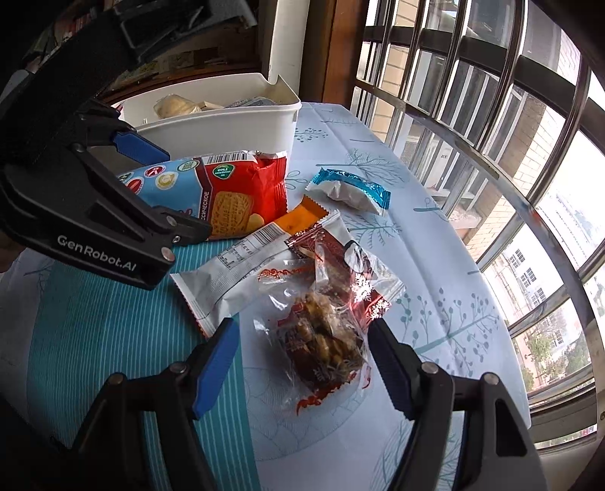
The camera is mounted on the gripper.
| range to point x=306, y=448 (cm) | 9.6 |
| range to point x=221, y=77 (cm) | 27.2 |
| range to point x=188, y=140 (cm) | 15.2 |
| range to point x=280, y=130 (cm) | 16.6 |
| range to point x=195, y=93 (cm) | 28.0 |
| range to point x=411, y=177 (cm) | 26.9 |
